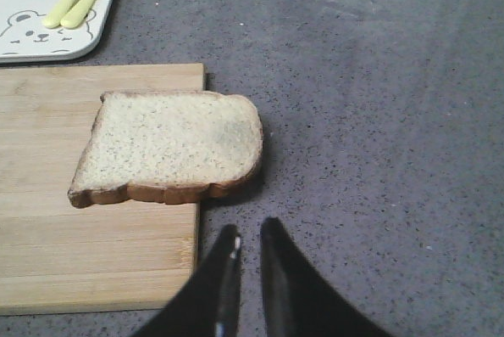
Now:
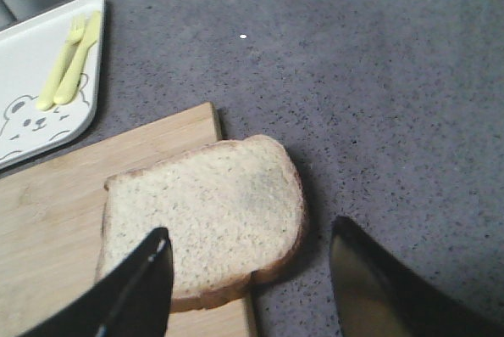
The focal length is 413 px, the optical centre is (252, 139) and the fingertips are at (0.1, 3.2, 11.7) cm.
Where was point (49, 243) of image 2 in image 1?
[38, 128]
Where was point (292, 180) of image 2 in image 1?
[257, 133]
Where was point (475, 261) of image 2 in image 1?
[369, 224]
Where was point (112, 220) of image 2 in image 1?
[103, 122]
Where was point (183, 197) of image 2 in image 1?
[167, 122]
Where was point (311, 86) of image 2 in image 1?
[287, 78]
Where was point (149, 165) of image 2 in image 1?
[143, 92]
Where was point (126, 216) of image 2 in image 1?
[116, 122]
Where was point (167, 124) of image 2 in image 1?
[161, 69]
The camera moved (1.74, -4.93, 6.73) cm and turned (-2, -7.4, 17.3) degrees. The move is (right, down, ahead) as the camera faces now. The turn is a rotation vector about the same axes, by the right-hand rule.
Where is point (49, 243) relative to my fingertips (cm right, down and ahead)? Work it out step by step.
In image 1: (38, 128)
Lens distortion: small
Corrected for the turn = (38, 128) rotated by (2, 7.4, -17.3) degrees = (105, 168)
Parallax in y = 168 - 243 = -75 px
Pixels from centre = 168 - 139 = 29 px
Depth = (focal length * move down - pixels from centre * move ahead) / parallax = (413 * (-4.93) - 29 * 6.73) / (-75) = (-2036.09 - 195.17) / (-75) = -2231.26 / (-75) = 29.8 cm
Right of the camera ~ -14.5 cm
Down from the camera ~ 7.4 cm
Offset = (right, down, depth) - fingertips = (-14.5, 7.4, 29.8) - (0.1, 3.2, 11.7) = (-14.6, 4.2, 18.1) cm
Is that point where the fingertips would close? no
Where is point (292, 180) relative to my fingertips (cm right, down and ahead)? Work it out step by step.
In image 1: (257, 133)
Lens distortion: small
Corrected for the turn = (257, 133) rotated by (2, 7.4, -17.3) degrees = (306, 109)
Parallax in y = 109 - 180 = -71 px
Pixels from centre = 109 - 139 = -30 px
Depth = (focal length * move down - pixels from centre * move ahead) / parallax = (413 * (-4.93) - (-30) * 6.73) / (-71) = (-2036.09 - (-201.9)) / (-71) = -1834.19 / (-71) = 25.8 cm
Right of the camera = (x - centre x) * depth / focal length = (292 - 252) * 25.8 / 413 = 2.5 cm
Down from the camera = (y - centre y) * depth / focal length = (180 - 139) * 25.8 / 413 = 2.6 cm
Offset = (right, down, depth) - fingertips = (2.5, 2.6, 25.8) - (0.1, 3.2, 11.7) = (2.4, -0.6, 14.1) cm
Is that point where the fingertips would close? no
